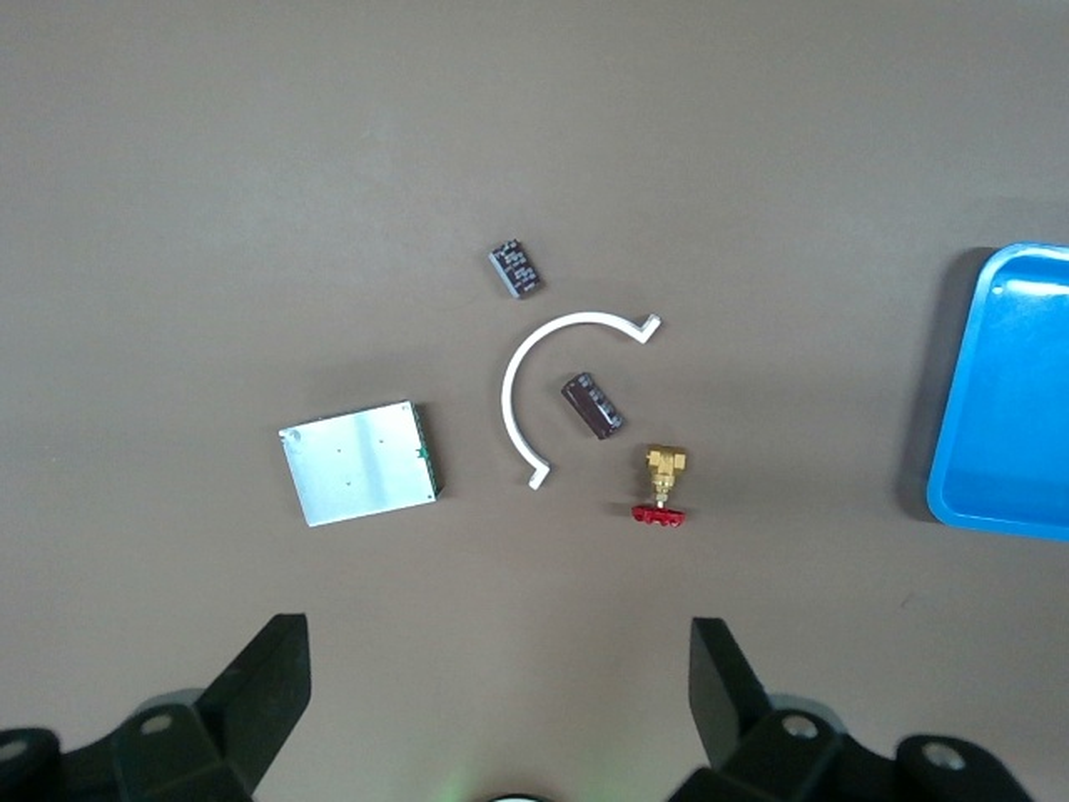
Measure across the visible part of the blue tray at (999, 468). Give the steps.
Actual size ~ 25.8 cm
Opposite edges: (998, 253), (998, 532)
Size in the image = 532 - 253 = 279 px
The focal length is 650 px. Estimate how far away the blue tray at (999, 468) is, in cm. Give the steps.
Depth = focal length * actual size / size in the image = 650 * 25.8 / 279 = 60.1 cm
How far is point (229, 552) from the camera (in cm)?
67.1
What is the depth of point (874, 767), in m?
0.10
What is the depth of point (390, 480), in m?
0.61
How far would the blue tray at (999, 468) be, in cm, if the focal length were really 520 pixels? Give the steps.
Depth = focal length * actual size / size in the image = 520 * 25.8 / 279 = 48.1 cm
